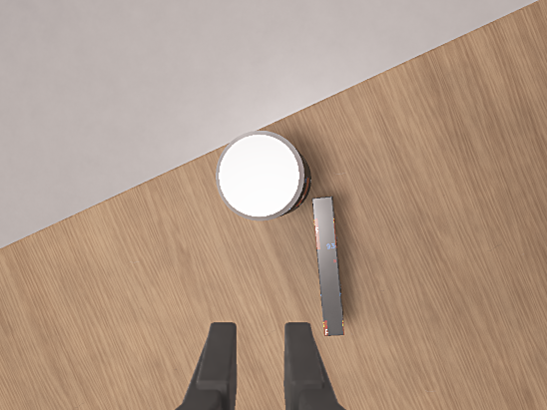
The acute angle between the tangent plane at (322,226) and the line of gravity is 90°.
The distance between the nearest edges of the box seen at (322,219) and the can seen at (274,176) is 8 millimetres.
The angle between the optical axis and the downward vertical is 8°.
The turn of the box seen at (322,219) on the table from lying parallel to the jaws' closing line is 84°.
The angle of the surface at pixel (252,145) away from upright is 90°.
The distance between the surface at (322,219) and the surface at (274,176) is 68 millimetres.
